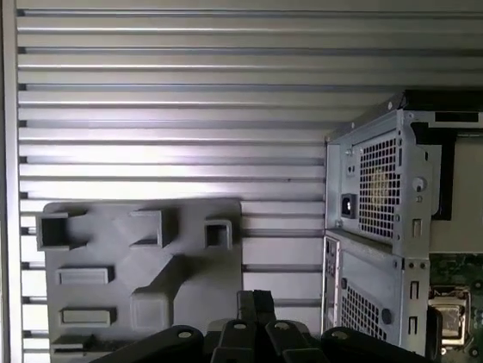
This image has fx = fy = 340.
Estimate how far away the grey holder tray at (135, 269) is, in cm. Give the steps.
Actual span ≈ 21.5 cm
Edges: (48, 288), (241, 283)
Span in pixels = √((241 − 48)² + (288 − 283)²) = 193 px
Distance from the camera = focal length × actual span ÷ span in pixels = 340 × 21.5 ÷ 193 = 37.9 cm
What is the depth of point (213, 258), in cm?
37.3
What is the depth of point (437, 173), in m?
0.204
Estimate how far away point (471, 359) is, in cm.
37.2
